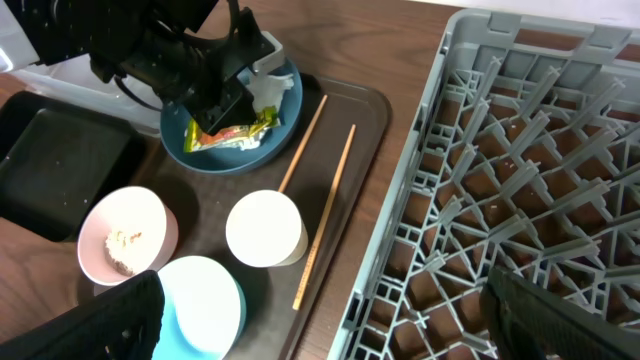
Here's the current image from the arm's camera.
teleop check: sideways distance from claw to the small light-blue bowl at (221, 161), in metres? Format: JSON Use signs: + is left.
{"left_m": 0.134}
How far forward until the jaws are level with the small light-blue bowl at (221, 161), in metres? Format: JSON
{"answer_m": 0.345}
